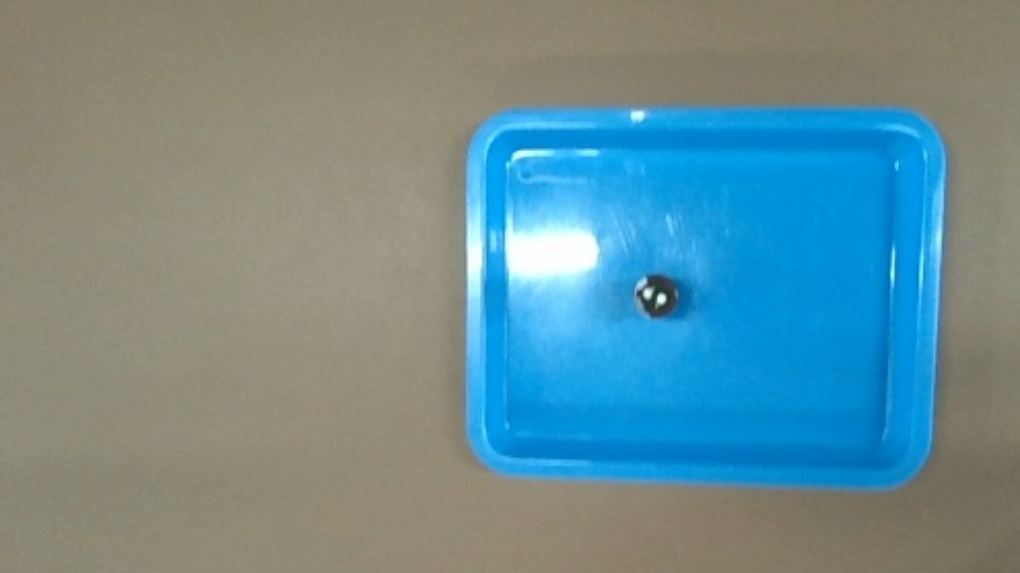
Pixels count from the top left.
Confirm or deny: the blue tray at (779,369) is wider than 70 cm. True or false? False.
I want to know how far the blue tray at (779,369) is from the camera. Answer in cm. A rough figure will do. I'd estimate 59 cm.
